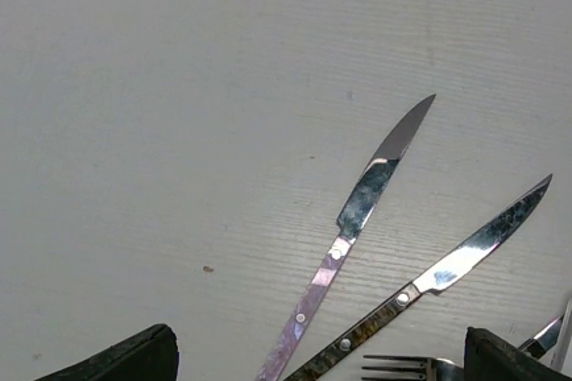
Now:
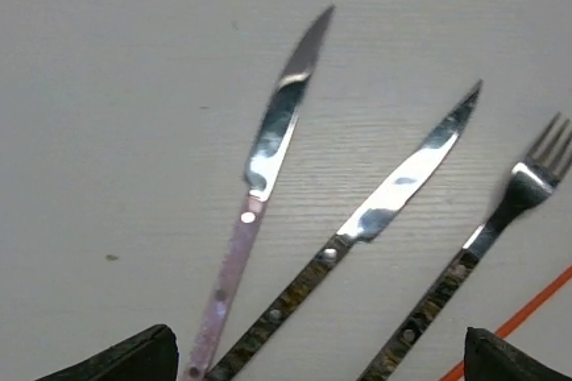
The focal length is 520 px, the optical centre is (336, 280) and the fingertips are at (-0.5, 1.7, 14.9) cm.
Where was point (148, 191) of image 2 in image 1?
[251, 218]
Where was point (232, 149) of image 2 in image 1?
[330, 195]
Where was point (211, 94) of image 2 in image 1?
[321, 147]
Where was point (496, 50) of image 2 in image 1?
[567, 153]
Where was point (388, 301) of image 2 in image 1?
[447, 351]
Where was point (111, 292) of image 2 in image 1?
[202, 299]
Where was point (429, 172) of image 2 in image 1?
[496, 243]
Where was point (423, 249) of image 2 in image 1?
[485, 309]
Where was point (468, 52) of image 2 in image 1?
[544, 150]
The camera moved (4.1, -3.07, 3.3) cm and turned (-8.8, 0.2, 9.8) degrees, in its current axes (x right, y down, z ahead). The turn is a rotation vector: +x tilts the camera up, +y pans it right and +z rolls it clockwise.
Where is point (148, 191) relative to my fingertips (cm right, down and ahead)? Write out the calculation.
In image 1: (251, 218)
Lens distortion: small
Without the rotation = (251, 218) rotated by (8.8, -0.2, -9.8) degrees = (230, 151)
Shift in x = 230 - 148 = 82 px
Pixels from centre = 230 - 336 = -106 px
Depth = (focal length * move right - pixels from centre * move ahead) / shift = (520 * 4.1 - (-106) * 3.3) / 82 = (2132 - (-349.8)) / 82 = 2481.8 / 82 = 30.3 cm
Right of the camera = (x - centre x) * depth / focal length = (148 - 336) * 30.3 / 520 = -11.0 cm
Down from the camera = (y - centre y) * depth / focal length = (191 - 280) * 30.3 / 520 = -5.2 cm
Offset = (right, down, depth) - fingertips = (-11.0, -5.2, 30.3) - (-0.5, 1.7, 14.9) = (-10.5, -6.9, 15.4) cm
Between the fingers? no
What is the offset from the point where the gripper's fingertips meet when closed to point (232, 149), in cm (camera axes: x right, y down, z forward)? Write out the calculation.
In image 1: (330, 195)
Lens distortion: small
Without the rotation = (330, 195) rotated by (8.8, -0.2, -9.8) degrees = (306, 113)
Shift in x = 306 - 232 = 74 px
Pixels from centre = 306 - 336 = -30 px
Depth = (focal length * move right - pixels from centre * move ahead) / shift = (520 * 4.1 - (-30) * 3.3) / 74 = (2132 - (-99)) / 74 = 2231 / 74 = 30.1 cm
Right of the camera = (x - centre x) * depth / focal length = (232 - 336) * 30.1 / 520 = -6.0 cm
Down from the camera = (y - centre y) * depth / focal length = (149 - 280) * 30.1 / 520 = -7.6 cm
Offset = (right, down, depth) - fingertips = (-6.0, -7.6, 30.1) - (-0.5, 1.7, 14.9) = (-5.5, -9.3, 15.2) cm
Between the fingers? no
